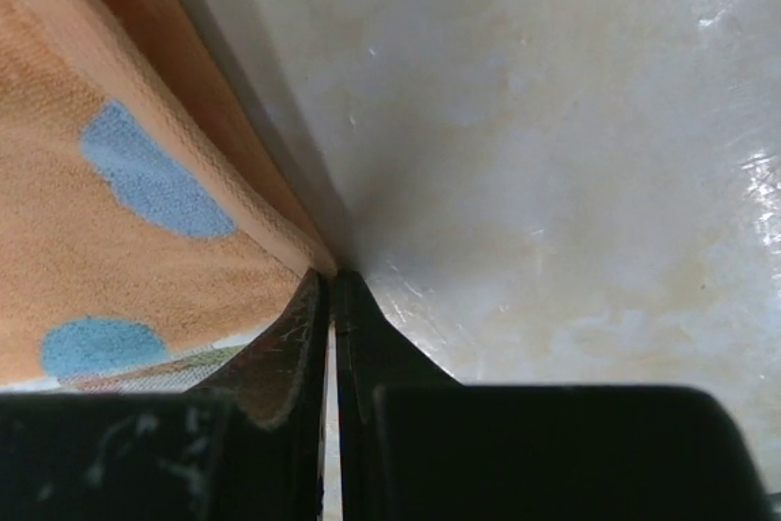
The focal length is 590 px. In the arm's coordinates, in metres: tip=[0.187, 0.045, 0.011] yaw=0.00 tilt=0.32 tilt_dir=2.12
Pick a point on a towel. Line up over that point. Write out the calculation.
Towel: pixel (42, 222)
Spot straight below the gripper: (340, 273)
Error right in the image ≈ -0.074 m
Error up in the image ≈ 0.013 m
Image right, in the arm's axes = (cos(yaw), sin(yaw)) = (cos(0.00), sin(0.00)) = (1.000, 0.000)
Image up, in the arm's axes = (-sin(yaw), cos(yaw)) = (0.000, 1.000)
Move = error right × image right + error up × image up = -0.074 × (1.000, 0.000) + 0.013 × (0.000, 1.000) = (-0.074, 0.013) m
New position = tip + move = (0.187, 0.045) + (-0.074, 0.013) = (0.113, 0.058) m
Length of the move = √((-0.074)² + 0.013²) = 0.075 m
Already lined up (within 0.02 m)? 0.075 ≥ 0.02, so no
